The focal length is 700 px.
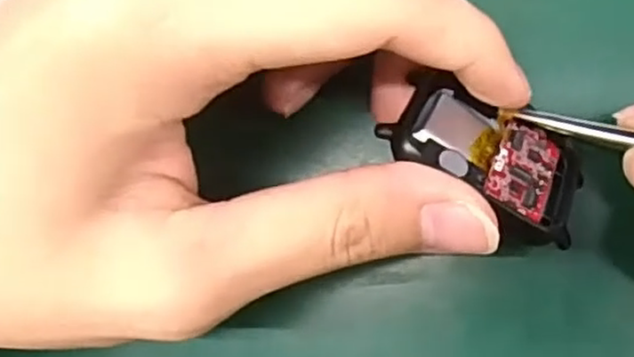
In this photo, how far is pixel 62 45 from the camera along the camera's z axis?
4.86 inches

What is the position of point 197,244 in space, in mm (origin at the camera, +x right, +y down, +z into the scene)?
(-23, 13, 141)

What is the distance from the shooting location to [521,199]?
6.01 inches

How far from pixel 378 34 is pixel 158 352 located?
10.2 centimetres

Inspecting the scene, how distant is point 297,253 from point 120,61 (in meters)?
0.05

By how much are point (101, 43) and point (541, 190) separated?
0.10 metres

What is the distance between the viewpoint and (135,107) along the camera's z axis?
12.8 cm

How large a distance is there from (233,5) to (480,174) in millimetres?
63

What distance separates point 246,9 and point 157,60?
0.058 ft

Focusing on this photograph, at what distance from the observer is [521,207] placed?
0.495 ft

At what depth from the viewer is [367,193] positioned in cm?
14.2

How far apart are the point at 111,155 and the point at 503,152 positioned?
85mm

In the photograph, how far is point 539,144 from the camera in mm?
165

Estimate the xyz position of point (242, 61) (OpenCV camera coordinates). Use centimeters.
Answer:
(-1.3, -2.1, 13.0)

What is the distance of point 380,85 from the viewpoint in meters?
0.17

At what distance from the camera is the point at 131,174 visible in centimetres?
13.9

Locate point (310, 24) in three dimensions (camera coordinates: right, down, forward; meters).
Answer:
(-0.001, -0.028, 0.129)

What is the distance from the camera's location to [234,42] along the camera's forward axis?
0.13 metres
